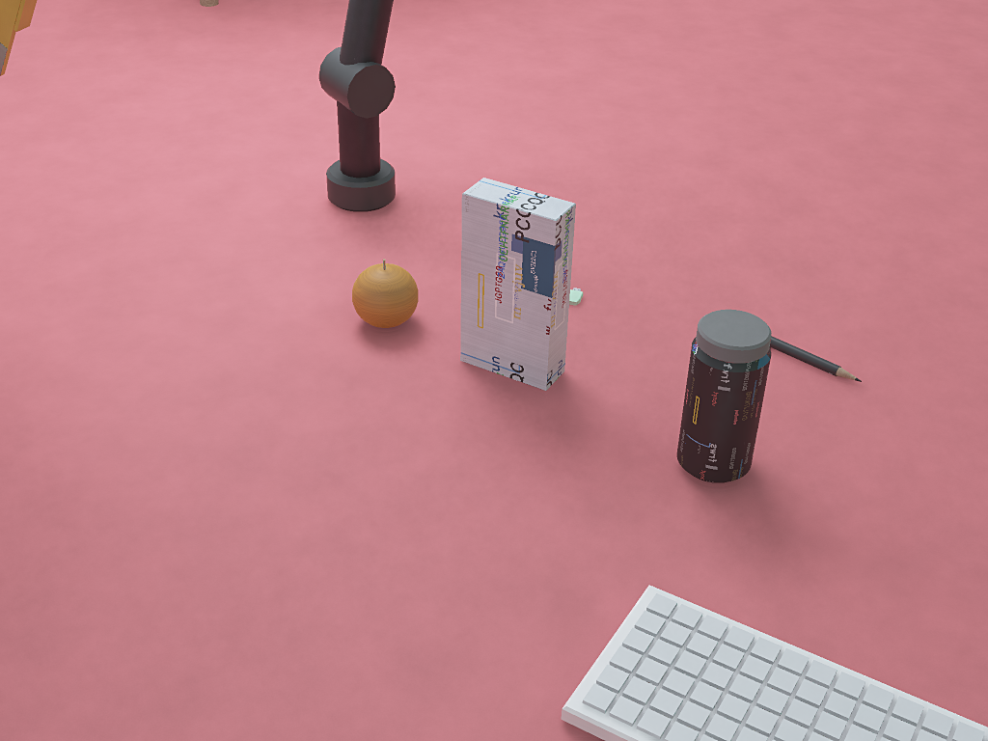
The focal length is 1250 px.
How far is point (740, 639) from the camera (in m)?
0.84
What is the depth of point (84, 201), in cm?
136.3
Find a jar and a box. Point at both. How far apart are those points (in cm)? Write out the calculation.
Jar: at (724, 396), depth ≈ 94.3 cm
Box: at (515, 281), depth ≈ 105.0 cm
Difference across the image ≈ 18.1 cm
Depth difference = 105.0 - 94.3 = 10.7 cm
Total distance = sqrt(difference across the image^2 + depth difference^2) = sqrt(18.1^2 + 10.7^2) = 21.0 cm
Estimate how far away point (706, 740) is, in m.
0.77
